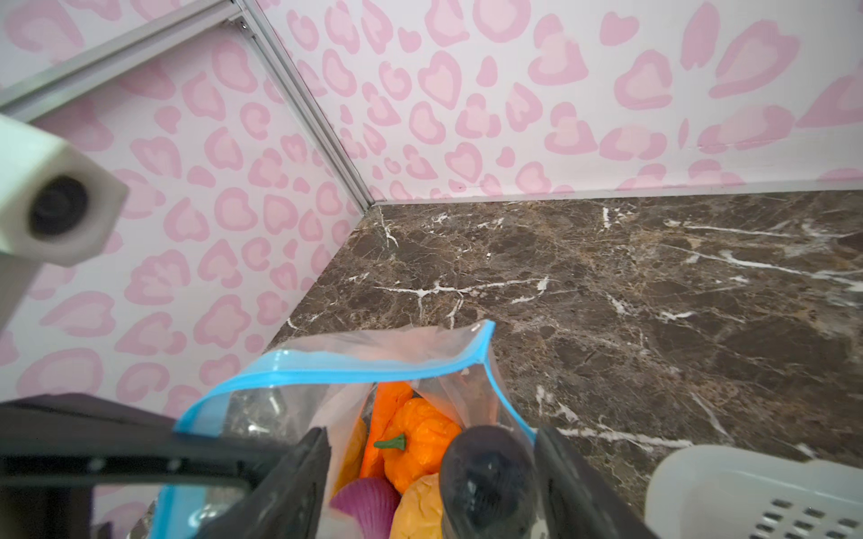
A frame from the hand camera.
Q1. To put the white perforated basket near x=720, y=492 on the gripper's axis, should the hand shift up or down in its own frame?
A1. down

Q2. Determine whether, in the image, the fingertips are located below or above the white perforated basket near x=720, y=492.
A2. above

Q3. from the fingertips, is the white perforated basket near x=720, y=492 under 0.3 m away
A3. yes

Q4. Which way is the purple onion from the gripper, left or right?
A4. left

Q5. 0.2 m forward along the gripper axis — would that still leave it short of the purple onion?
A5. no

